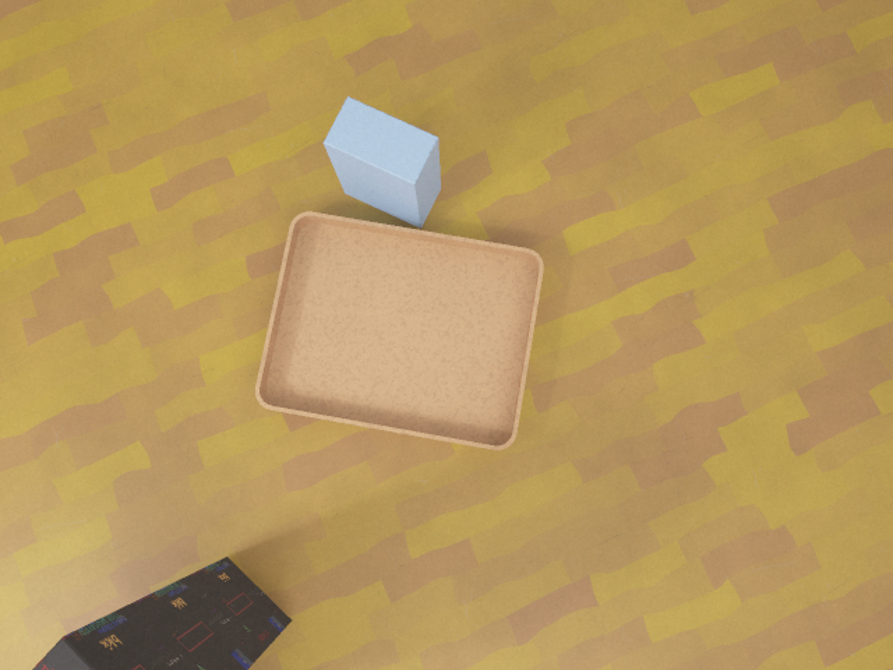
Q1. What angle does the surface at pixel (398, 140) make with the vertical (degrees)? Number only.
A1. 90

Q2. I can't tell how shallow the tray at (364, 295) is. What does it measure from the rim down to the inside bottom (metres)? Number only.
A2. 0.018

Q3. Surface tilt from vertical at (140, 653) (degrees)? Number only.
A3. 0

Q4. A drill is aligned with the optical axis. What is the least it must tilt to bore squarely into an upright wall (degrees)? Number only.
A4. 82

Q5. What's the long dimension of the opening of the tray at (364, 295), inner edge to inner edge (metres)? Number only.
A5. 0.187

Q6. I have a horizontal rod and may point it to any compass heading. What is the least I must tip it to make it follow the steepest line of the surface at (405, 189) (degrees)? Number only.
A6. 90

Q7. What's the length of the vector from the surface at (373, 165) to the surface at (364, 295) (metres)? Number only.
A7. 0.120

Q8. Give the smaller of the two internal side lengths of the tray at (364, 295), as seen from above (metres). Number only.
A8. 0.145

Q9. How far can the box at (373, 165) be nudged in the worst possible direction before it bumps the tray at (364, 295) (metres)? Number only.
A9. 0.007

